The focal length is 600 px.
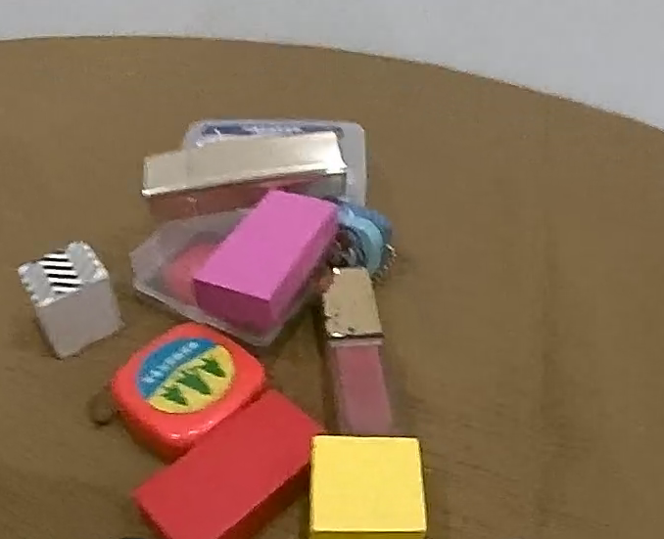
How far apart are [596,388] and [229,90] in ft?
1.08

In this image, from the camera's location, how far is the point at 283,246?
23.1cm

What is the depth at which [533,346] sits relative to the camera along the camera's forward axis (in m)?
0.25

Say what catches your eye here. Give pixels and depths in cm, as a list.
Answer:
- pink lip gloss [358,360]: 22.0 cm
- red tape measure [185,394]: 20.4 cm
- yellow cube [365,502]: 16.7 cm
- red block [227,480]: 18.2 cm
- white zigzag cube [71,301]: 23.4 cm
- silver bar [244,166]: 25.8 cm

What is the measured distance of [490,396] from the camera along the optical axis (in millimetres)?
226

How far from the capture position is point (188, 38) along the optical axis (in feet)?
1.70

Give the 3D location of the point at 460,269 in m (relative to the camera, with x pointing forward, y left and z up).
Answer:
(0.282, -0.061, 0.001)

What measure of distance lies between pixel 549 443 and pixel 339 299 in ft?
0.33

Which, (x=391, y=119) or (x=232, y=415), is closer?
(x=232, y=415)

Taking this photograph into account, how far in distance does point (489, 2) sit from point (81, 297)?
0.36m

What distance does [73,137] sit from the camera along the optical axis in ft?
1.28

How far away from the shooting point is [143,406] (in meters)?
0.20

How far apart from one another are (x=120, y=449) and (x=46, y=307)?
0.07 m

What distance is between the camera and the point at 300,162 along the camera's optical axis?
257 millimetres

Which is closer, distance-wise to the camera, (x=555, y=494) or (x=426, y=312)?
(x=555, y=494)

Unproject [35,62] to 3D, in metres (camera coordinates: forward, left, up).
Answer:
(0.513, 0.282, 0.213)

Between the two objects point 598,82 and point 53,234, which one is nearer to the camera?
point 53,234

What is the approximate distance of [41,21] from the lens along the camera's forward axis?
0.55 metres
